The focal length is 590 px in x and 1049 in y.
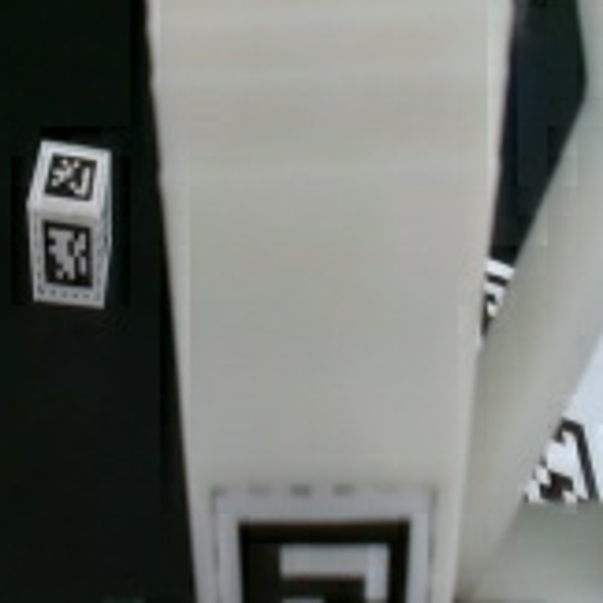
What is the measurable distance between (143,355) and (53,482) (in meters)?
0.054

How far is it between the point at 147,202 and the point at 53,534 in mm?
132

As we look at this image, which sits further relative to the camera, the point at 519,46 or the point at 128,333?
the point at 519,46

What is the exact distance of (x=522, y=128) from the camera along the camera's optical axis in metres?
0.447

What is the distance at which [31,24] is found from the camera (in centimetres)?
38.9

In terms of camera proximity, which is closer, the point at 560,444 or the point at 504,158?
the point at 560,444

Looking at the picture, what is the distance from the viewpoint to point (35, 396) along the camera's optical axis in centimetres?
24.3

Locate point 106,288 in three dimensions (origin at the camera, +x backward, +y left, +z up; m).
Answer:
(-0.281, 0.094, 0.004)

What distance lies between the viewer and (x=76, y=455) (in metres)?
0.233

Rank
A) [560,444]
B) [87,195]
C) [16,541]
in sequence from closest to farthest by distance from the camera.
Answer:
[16,541] < [87,195] < [560,444]

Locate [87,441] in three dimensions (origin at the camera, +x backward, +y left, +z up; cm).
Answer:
(-23.7, 8.7, -3.2)

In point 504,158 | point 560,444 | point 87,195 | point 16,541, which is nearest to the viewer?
point 16,541

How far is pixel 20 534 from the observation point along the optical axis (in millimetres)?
212

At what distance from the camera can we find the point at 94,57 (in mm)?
384

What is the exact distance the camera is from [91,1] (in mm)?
418

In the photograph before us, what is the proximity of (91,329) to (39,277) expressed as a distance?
0.087 feet

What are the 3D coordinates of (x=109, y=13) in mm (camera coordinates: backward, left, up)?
(-415, 135, 114)

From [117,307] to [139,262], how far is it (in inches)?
0.91

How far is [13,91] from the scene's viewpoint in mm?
348

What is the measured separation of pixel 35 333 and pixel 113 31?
18.2 centimetres

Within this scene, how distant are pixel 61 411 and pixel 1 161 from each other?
11.6 cm

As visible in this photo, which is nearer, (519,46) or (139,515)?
(139,515)

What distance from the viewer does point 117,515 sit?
0.733ft
